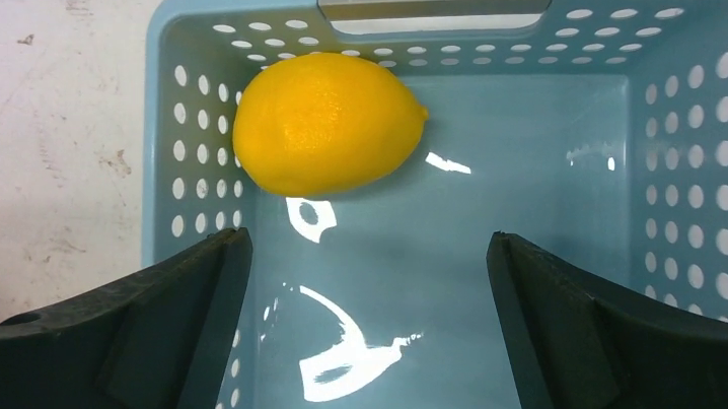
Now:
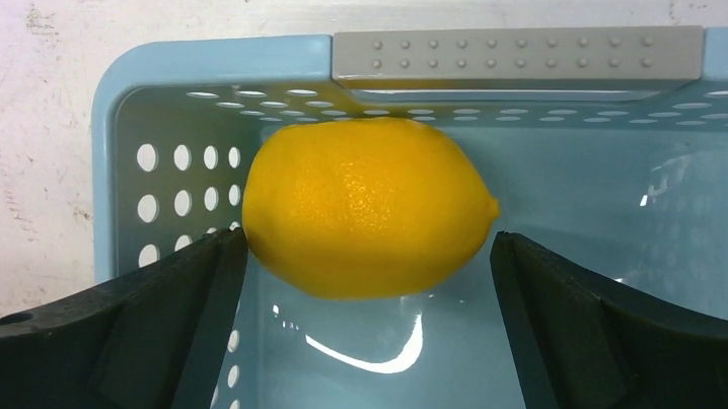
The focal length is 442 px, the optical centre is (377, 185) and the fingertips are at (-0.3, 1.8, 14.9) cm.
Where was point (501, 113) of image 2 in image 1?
[442, 52]
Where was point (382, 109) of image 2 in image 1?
[355, 48]
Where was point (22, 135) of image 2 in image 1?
[57, 98]
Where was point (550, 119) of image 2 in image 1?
[480, 61]
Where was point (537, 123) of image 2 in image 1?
[474, 67]
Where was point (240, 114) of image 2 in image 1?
[248, 58]
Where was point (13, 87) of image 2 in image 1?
[52, 58]
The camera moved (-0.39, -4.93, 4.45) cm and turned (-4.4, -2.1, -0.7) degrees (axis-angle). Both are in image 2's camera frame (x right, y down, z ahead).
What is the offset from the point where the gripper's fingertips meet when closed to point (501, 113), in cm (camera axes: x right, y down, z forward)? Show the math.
Same point in image 1: (442, 52)
Lens distortion: small
With the camera's turn undone = (442, 52) rotated by (4.4, 2.1, 0.7) degrees = (463, 14)
Disparity in y = 14 − 113 = -99 px
Pixels from centre = 14 − 185 = -171 px
Depth = (focal length × move down − pixels from centre × move ahead) / disparity = (442 × (-4.93) − (-171) × 4.45) / (-99) = (-2179.06 − (-760.95)) / (-99) = -1418.11 / (-99) = 14.3 cm
Right of the camera = (x − centre x) × depth / focal length = (501 − 377) × 14.3 / 442 = 4.0 cm
Down from the camera = (y − centre y) × depth / focal length = (113 − 185) × 14.3 / 442 = -2.3 cm
From the fingertips = (right, down, depth) − fingertips = (4.0, -2.3, 14.3) − (-0.3, 1.8, 14.9) = (4.3, -4.1, -0.6) cm
Between the fingers? no
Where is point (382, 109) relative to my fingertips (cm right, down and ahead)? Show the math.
Same point in image 1: (355, 48)
Lens distortion: small
With the camera's turn undone = (355, 48) rotated by (4.4, 2.1, 0.7) degrees = (373, 10)
Disparity in y = 10 − 109 = -99 px
Pixels from centre = 10 − 185 = -175 px
Depth = (focal length × move down − pixels from centre × move ahead) / disparity = (442 × (-4.93) − (-175) × 4.45) / (-99) = (-2179.06 − (-778.75)) / (-99) = -1400.31 / (-99) = 14.1 cm
Right of the camera = (x − centre x) × depth / focal length = (382 − 377) × 14.1 / 442 = 0.2 cm
Down from the camera = (y − centre y) × depth / focal length = (109 − 185) × 14.1 / 442 = -2.4 cm
From the fingertips = (right, down, depth) − fingertips = (0.2, -2.4, 14.1) − (-0.3, 1.8, 14.9) = (0.5, -4.2, -0.8) cm
Between the fingers? no
